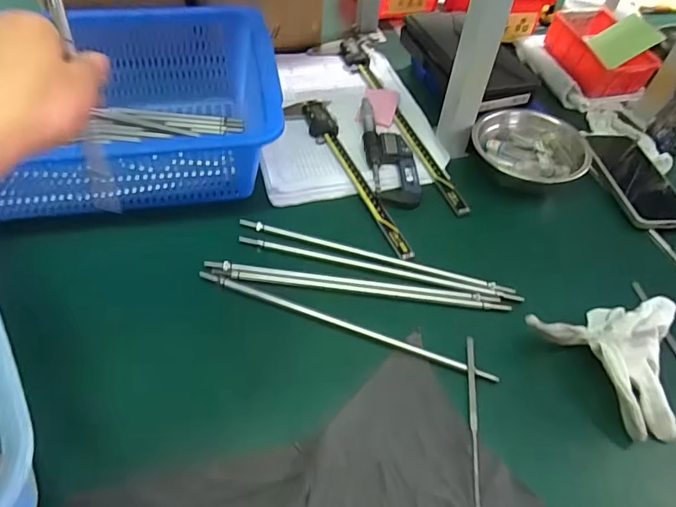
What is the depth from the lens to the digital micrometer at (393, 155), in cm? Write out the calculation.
Edges: (367, 99), (401, 208)
Actual size parallel to the image plane ≈ 13.3 cm
Apparent size = √((401 - 367)² + (208 - 99)²) = 114 px
Focal length ≈ 490 px
Distance = focal length × actual size / apparent size = 490 × 13.3 / 114 = 57.2 cm
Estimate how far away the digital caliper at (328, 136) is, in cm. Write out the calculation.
Edges: (290, 104), (414, 258)
Actual size parallel to the image plane ≈ 22.7 cm
Apparent size = √((414 - 290)² + (258 - 104)²) = 198 px
Distance = focal length × actual size / apparent size = 490 × 22.7 / 198 = 56.2 cm
